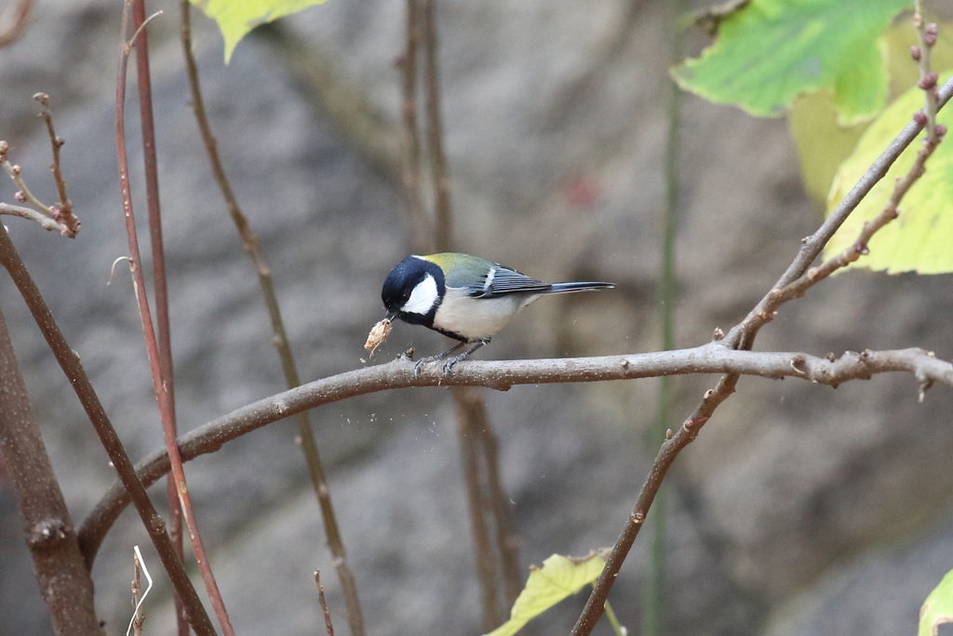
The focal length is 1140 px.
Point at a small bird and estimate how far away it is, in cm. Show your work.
Pixel: (464, 297)
Endpoints: (384, 302), (612, 286)
Apparent span = sqrt((612 - 384)^2 + (302 - 286)^2) = 229 px
Real span ≈ 12.8 cm
Depth = focal length * real span / apparent span = 1140 * 12.8 / 229 = 63.7 cm
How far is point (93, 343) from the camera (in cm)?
83.3
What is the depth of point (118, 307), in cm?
84.2
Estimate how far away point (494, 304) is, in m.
0.64
